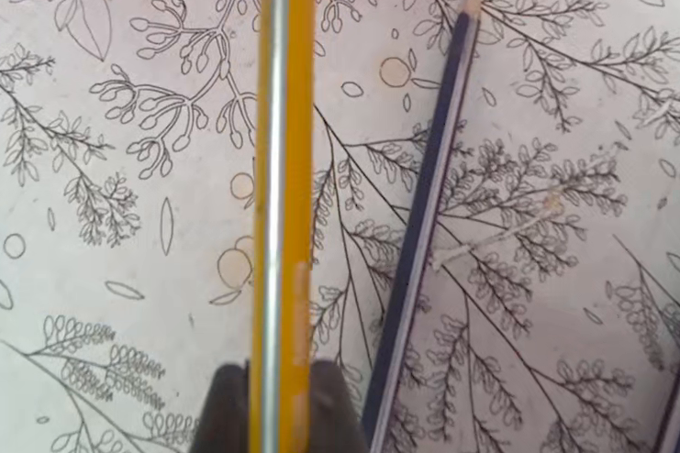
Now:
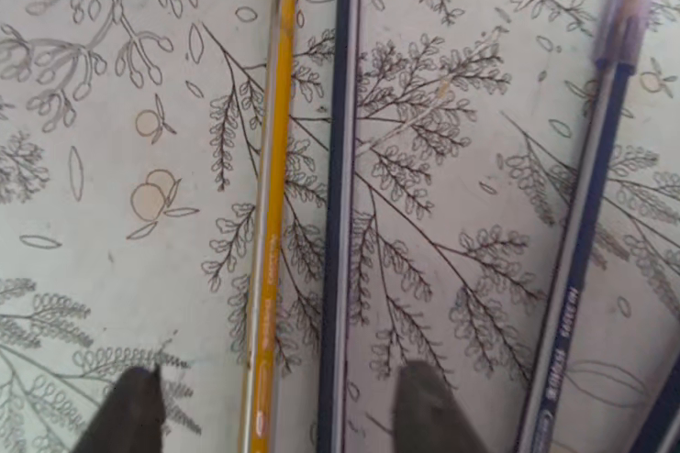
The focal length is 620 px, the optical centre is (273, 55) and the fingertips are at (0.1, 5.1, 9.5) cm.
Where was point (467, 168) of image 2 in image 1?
[572, 290]
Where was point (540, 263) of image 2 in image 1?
[644, 411]
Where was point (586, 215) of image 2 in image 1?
out of view
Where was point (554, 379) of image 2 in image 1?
out of view
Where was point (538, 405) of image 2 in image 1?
out of view
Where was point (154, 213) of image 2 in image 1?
[239, 281]
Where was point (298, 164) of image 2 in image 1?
[392, 255]
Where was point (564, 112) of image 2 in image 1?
out of view
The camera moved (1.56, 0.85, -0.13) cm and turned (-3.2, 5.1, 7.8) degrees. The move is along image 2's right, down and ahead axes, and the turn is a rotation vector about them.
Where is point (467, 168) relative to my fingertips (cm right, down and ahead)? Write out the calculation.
Match in image 1: (572, 290)
Lens distortion: small
With the camera's turn undone = (572, 290) rotated by (3.2, -5.1, -7.8) degrees = (527, 207)
Disparity in x = 527 − 467 = 60 px
Pixels from centre = 527 − 273 = 254 px
Depth = (focal length × move right − pixels from centre × move ahead) / disparity = (620 × 1.56 − 254 × (-0.13)) / 60 = (967.2 − (-33.02)) / 60 = 1000.22 / 60 = 16.7 cm
Right of the camera ≈ 5.2 cm
Down from the camera ≈ 2.8 cm
Offset = (right, down, depth) − fingertips = (5.2, 2.8, 16.7) − (0.1, 5.1, 9.5) = (5.1, -2.3, 7.2) cm
Between the fingers? no
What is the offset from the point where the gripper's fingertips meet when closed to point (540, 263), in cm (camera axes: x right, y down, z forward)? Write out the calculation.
Match in image 1: (644, 411)
Lens distortion: small
With the camera's turn undone = (644, 411) rotated by (3.2, -5.1, -7.8) degrees = (603, 305)
Disparity in x = 603 − 540 = 63 px
Pixels from centre = 603 − 273 = 330 px
Depth = (focal length × move right − pixels from centre × move ahead) / disparity = (620 × 1.56 − 330 × (-0.13)) / 63 = (967.2 − (-42.9)) / 63 = 1010.1 / 63 = 16.0 cm
Right of the camera ≈ 6.9 cm
Down from the camera ≈ 5.0 cm
Offset = (right, down, depth) − fingertips = (6.9, 5.0, 16.0) − (0.1, 5.1, 9.5) = (6.8, -0.1, 6.5) cm
Between the fingers? no
